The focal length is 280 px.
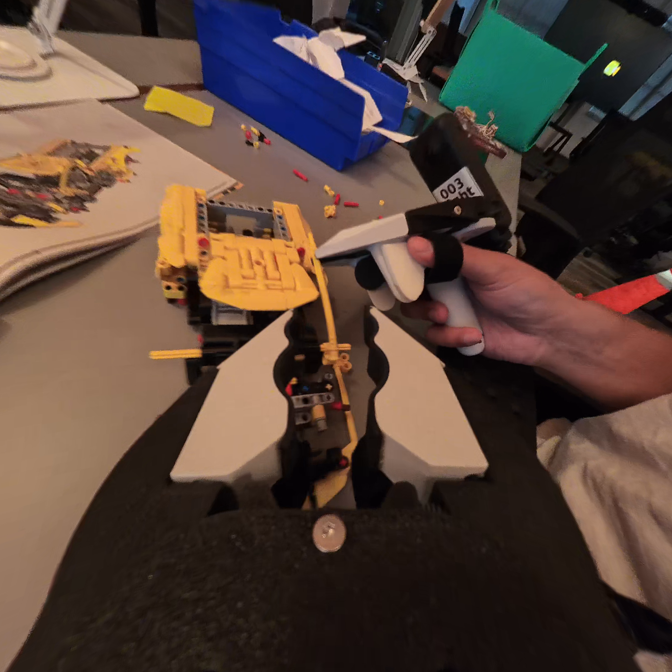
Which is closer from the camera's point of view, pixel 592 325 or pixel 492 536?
pixel 492 536

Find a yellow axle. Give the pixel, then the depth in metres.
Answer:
(175, 354), 0.159 metres

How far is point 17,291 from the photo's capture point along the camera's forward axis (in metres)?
0.18

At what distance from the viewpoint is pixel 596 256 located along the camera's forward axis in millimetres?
2956

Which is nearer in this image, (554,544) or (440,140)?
(554,544)

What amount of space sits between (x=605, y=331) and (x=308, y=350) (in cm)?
22.5

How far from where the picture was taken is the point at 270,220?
0.811 ft

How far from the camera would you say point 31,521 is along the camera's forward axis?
130 millimetres

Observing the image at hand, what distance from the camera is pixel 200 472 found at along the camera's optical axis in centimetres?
6.3

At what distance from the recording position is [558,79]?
0.92 meters

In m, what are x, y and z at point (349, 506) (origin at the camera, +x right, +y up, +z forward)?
(0.008, -0.108, 0.179)

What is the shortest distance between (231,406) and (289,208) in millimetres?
220

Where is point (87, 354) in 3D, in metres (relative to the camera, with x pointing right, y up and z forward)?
(-0.157, -0.012, 0.178)

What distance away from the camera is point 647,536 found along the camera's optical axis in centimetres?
15.7

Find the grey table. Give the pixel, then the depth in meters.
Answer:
(71, 401), 0.162 meters

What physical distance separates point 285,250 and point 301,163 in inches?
12.07

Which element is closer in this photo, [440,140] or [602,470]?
[602,470]

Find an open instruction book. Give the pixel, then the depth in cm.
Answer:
[89,203], 24.0 cm

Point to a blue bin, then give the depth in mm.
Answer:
(290, 98), 407 mm

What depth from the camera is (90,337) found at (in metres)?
0.18

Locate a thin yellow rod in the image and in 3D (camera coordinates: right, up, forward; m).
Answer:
[328, 320], at (-0.005, 0.010, 0.187)

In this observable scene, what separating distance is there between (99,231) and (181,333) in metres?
0.11
